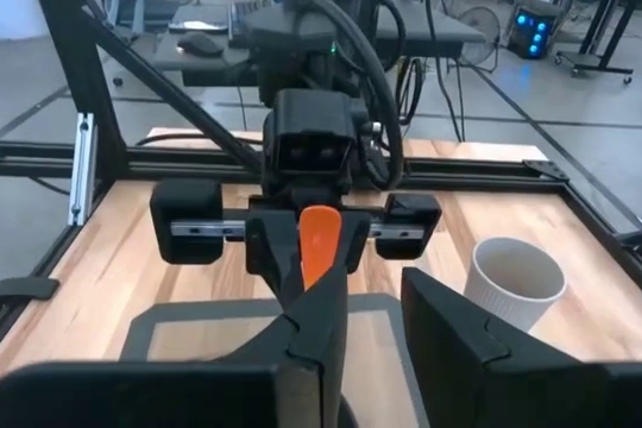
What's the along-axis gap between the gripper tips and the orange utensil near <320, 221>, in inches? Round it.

4 in

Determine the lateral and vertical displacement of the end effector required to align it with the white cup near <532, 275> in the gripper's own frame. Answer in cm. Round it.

Right by 17 cm and down by 13 cm

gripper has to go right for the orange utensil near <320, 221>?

No

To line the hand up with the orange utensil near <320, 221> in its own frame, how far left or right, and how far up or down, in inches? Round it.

Left by 1 in and down by 1 in

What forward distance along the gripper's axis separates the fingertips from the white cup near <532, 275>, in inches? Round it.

9 in

